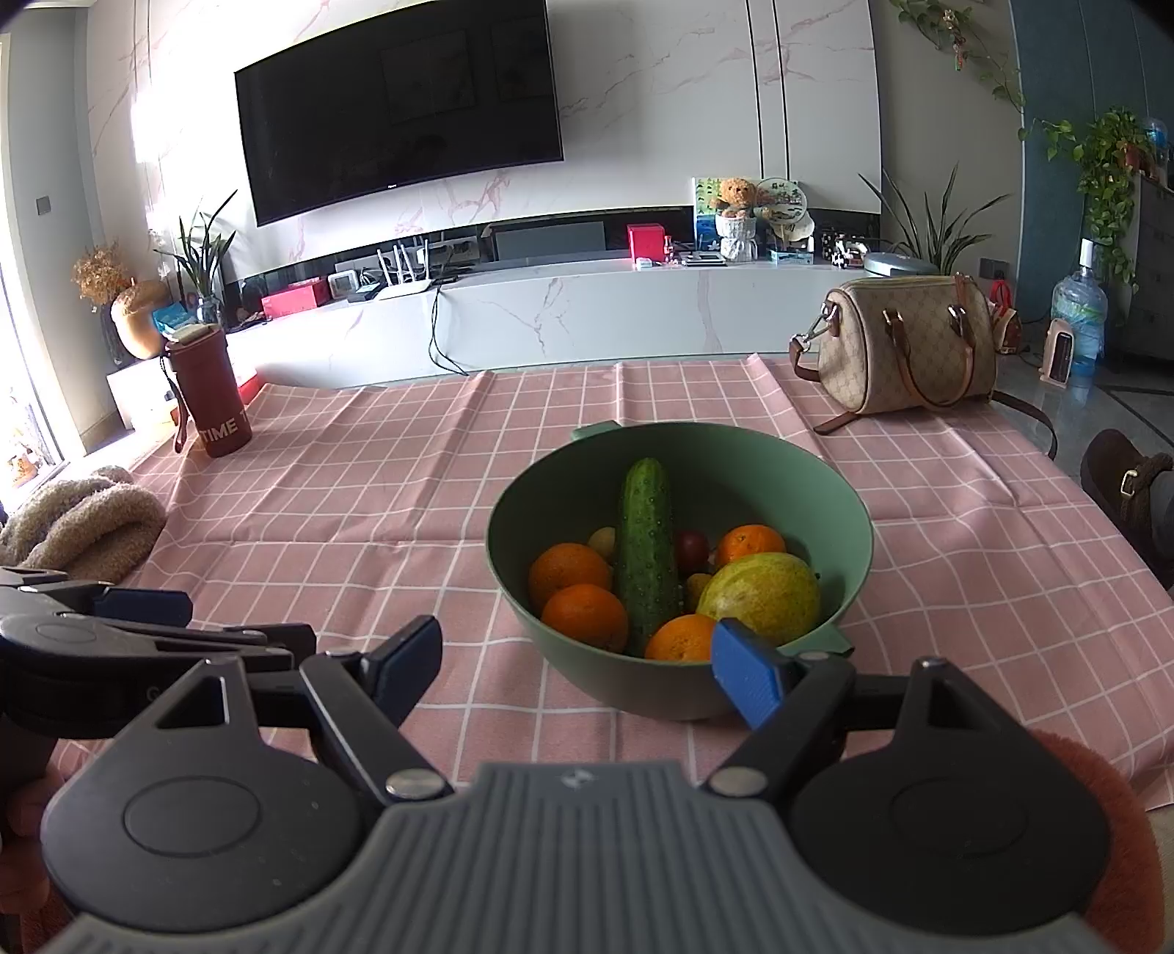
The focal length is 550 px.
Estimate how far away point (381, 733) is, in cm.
6.5
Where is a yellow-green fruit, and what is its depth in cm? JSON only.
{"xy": [760, 595], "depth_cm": 24.4}
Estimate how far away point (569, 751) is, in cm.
24.9
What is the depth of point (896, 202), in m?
1.615
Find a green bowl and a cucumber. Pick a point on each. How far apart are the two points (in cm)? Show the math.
Green bowl: at (844, 529), depth ≈ 27.0 cm
Cucumber: at (646, 551), depth ≈ 29.7 cm
Offset across the image ≈ 10.6 cm
Depth offset = 29.7 - 27.0 = 2.7 cm
Straight-line distance = √(offset across the image² + depth offset²) = √(10.6² + 2.7²) = 10.9 cm
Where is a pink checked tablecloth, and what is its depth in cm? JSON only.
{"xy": [367, 500], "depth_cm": 46.1}
